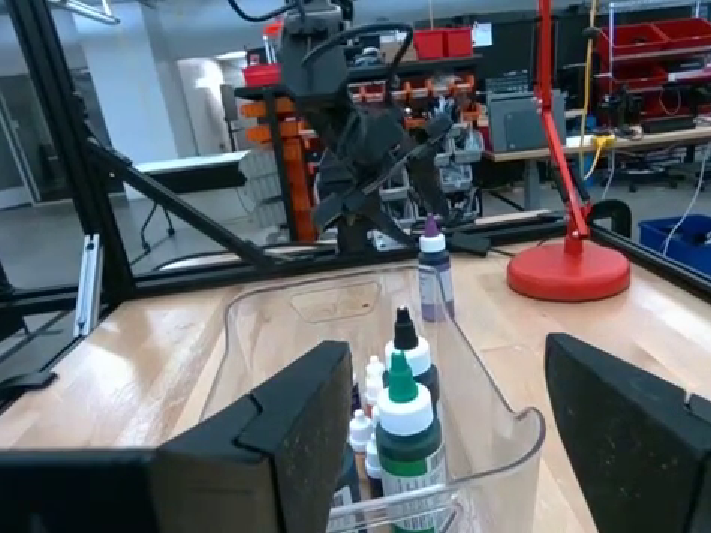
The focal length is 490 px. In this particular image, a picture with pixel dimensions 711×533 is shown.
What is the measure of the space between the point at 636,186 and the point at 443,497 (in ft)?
11.64

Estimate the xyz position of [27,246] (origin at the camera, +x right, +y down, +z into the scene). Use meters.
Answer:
(-2.340, -0.145, 3.703)

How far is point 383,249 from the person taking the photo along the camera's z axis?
769mm

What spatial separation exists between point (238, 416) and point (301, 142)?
2.50m

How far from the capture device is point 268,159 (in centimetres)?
267.3

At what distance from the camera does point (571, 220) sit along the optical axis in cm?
57.9

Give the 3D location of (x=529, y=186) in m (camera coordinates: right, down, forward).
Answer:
(0.873, -0.402, 2.355)

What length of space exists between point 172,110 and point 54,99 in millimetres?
3751

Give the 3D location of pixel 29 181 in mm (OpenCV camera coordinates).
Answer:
(-2676, -698, 4254)

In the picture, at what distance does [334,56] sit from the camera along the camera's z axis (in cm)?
44.7

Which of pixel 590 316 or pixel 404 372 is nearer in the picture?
pixel 404 372

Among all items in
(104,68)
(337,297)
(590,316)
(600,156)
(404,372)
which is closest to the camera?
(404,372)

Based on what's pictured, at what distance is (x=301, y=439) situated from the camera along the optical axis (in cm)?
6.9

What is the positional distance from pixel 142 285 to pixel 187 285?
6.8 cm

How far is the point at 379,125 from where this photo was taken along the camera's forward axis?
1.562 feet

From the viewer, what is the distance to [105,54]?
3.91m

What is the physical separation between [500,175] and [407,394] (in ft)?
7.40

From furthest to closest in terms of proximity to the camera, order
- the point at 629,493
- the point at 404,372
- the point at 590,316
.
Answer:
the point at 590,316
the point at 404,372
the point at 629,493

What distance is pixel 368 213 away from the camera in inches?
20.45

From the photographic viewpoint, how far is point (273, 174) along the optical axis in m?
2.69

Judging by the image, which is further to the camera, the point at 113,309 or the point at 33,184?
the point at 33,184

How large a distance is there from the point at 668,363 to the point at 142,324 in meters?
0.63

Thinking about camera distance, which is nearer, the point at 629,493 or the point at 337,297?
the point at 629,493
